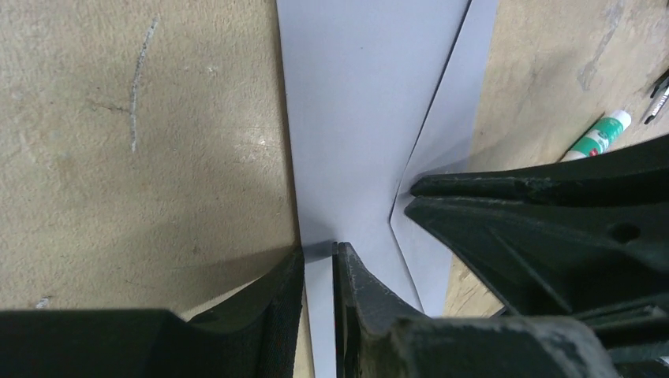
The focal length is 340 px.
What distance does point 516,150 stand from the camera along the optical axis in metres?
0.23

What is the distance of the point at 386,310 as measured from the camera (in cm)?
8.0

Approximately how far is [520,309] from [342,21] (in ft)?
0.47

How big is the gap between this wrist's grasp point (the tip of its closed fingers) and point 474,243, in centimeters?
7.0

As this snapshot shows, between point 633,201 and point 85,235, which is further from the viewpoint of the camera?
point 633,201

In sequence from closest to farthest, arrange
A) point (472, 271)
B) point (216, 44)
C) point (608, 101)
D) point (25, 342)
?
point (25, 342) → point (216, 44) → point (472, 271) → point (608, 101)

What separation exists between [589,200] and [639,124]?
1.078 feet

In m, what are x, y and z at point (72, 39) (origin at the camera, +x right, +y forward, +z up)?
(-0.062, 0.078, 0.035)

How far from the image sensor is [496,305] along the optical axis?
0.35m

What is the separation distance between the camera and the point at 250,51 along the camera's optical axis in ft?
0.33

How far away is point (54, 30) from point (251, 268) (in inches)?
3.79

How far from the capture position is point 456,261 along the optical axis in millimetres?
248

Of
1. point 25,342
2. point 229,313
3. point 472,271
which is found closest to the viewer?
point 25,342

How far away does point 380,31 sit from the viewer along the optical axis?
0.407 ft

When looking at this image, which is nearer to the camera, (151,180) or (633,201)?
(151,180)

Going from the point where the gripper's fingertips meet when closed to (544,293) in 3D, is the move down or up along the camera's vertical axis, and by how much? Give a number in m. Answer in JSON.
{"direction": "down", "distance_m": 0.021}

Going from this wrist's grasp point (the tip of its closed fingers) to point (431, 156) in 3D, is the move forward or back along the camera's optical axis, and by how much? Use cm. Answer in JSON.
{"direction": "forward", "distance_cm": 2.5}

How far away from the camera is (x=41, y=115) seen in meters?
0.08

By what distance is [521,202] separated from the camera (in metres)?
0.15

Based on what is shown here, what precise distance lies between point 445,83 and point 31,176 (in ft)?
0.50

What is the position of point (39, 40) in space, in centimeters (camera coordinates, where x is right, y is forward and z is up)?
(-6.7, 7.5, 3.4)

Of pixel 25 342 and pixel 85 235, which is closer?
pixel 25 342

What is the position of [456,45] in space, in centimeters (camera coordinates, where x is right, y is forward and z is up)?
(5.2, 14.9, 6.5)

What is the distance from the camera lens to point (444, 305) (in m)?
0.27

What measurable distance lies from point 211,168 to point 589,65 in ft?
0.87

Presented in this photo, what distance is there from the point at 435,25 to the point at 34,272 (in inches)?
6.30

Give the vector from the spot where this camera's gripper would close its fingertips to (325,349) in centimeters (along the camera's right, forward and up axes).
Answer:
(0.0, 4.4, -6.6)
